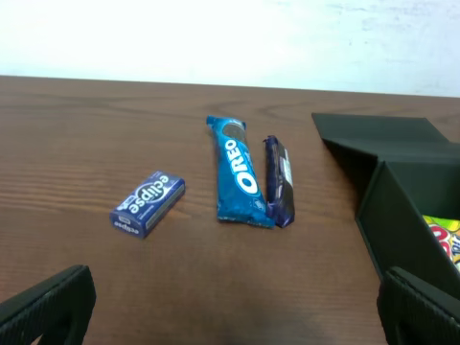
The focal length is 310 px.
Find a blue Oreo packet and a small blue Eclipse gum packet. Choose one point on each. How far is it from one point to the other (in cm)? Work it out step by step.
Blue Oreo packet: pixel (241, 205), depth: about 30.0 cm
Small blue Eclipse gum packet: pixel (139, 212), depth: about 29.6 cm
Gap in the image plane: about 9.8 cm
Depth gap = 30.0 - 29.6 = 0.4 cm
Distance = sqrt(gap in the image plane^2 + depth gap^2) = sqrt(9.8^2 + 0.4^2) = 9.8 cm
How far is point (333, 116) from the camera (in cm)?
52.1
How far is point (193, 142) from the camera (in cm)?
43.9
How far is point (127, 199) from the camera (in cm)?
30.8
